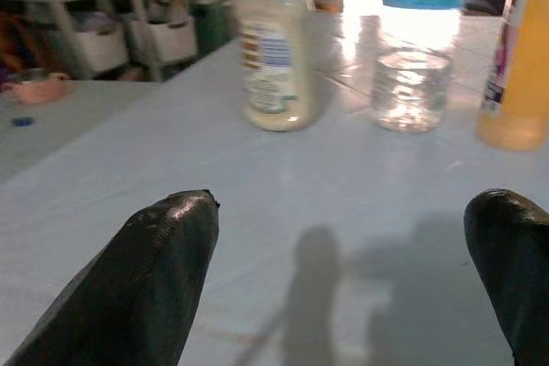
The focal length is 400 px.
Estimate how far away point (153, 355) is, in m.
0.069
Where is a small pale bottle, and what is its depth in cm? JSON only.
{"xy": [274, 3], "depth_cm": 26.3}
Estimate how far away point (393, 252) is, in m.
0.206
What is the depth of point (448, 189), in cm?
25.4
